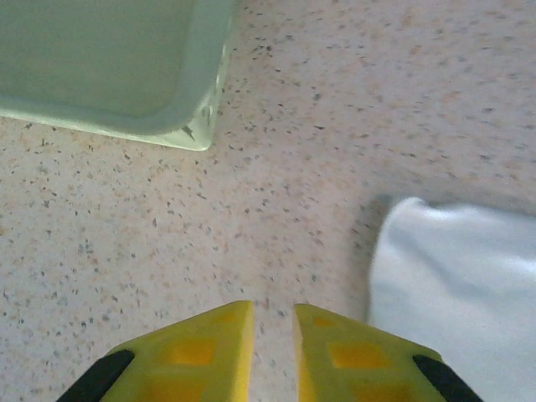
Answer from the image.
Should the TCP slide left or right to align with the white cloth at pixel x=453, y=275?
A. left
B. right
B.
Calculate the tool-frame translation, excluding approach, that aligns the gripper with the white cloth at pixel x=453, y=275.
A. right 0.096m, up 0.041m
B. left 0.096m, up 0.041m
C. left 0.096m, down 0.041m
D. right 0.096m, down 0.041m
D.
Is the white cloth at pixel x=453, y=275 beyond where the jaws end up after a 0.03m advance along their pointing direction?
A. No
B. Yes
B.
